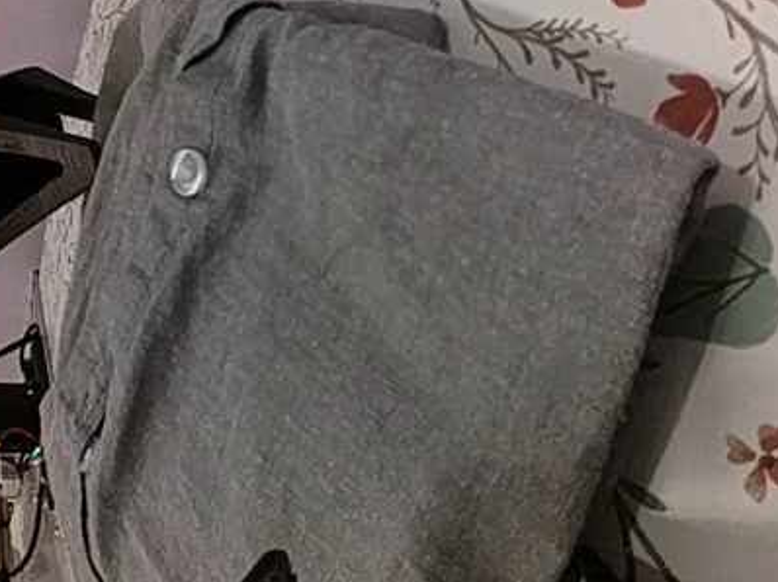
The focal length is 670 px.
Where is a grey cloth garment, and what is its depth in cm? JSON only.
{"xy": [356, 358], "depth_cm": 12.4}
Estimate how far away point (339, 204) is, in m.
0.130
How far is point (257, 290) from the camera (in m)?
0.148
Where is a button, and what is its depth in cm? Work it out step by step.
Location: (190, 172)
Edge pixels: (189, 149), (189, 198)
Apparent size = 198 - 149 = 49 px
Real size ≈ 1.3 cm
Distance from the camera = focal length * real size / apparent size = 670 * 1.3 / 49 = 17.8 cm
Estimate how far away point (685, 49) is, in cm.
9.1
